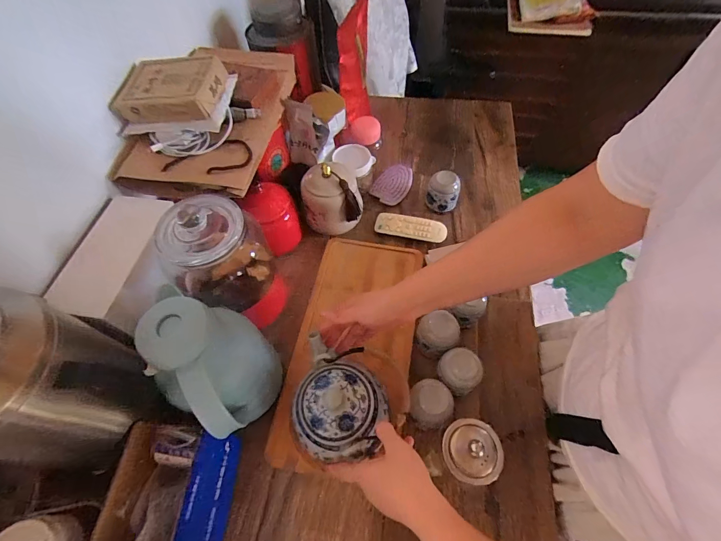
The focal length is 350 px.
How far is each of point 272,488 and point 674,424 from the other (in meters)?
0.487

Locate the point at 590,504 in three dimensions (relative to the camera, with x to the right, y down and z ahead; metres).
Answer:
(0.277, 0.282, 0.418)

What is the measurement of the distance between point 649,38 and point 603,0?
0.847 ft

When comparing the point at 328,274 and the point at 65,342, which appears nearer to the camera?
the point at 65,342

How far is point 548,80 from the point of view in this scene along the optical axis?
1.324m

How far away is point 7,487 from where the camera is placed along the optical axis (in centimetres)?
40.5

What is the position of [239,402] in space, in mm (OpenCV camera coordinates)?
(-160, 175, 458)

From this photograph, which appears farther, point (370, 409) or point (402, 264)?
point (402, 264)

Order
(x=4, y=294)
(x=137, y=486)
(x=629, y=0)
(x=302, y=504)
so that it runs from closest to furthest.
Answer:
(x=4, y=294), (x=137, y=486), (x=302, y=504), (x=629, y=0)

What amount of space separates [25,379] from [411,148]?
81.8 centimetres

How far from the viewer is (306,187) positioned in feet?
2.093

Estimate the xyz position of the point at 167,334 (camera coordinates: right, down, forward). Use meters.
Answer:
(-0.204, 0.068, 0.366)

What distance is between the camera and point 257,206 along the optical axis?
0.619m

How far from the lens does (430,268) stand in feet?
1.451

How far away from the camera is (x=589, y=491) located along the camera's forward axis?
0.415 m

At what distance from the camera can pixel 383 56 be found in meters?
1.086

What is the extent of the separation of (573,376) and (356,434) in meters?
0.298

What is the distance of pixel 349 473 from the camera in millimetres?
411

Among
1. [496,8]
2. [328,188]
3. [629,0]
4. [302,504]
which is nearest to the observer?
[302,504]

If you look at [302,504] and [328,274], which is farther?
[328,274]

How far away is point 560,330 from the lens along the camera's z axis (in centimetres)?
57.5

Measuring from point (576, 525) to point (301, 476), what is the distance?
0.376 metres
